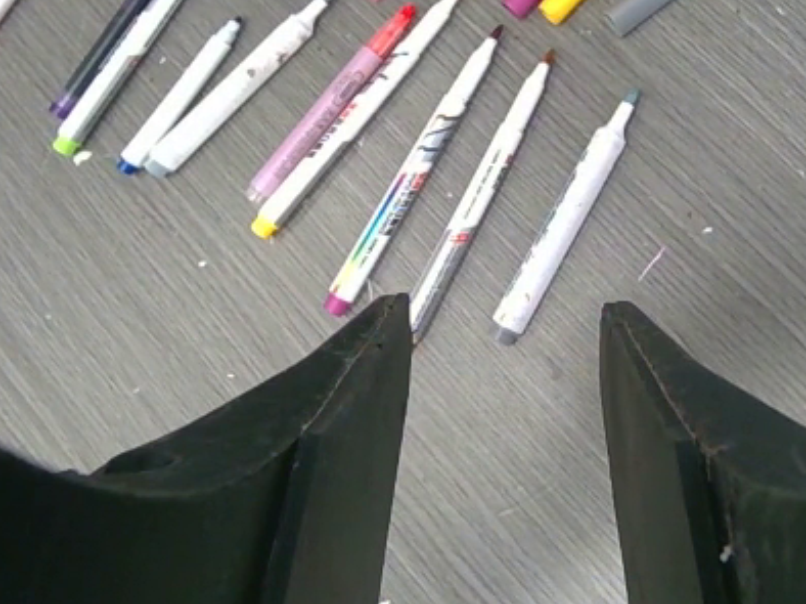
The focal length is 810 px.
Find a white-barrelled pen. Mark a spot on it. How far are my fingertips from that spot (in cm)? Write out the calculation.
Where the fingertips would meet: pixel (503, 316), depth ~ 14.9 cm
White-barrelled pen: pixel (219, 46), depth ~ 34.9 cm
Ahead = object depth - fingertip depth = 34.9 - 14.9 = 20.0 cm
Right of the fingertips ~ -12.6 cm
Down from the fingertips ~ -9.4 cm
Straight-line distance = sqrt(ahead**2 + right**2 + down**2) = sqrt(20.0**2 + (-12.6)**2 + (-9.4)**2) = 25.4 cm
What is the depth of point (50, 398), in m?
0.35
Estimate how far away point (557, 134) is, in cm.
32.4
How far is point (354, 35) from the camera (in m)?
0.34
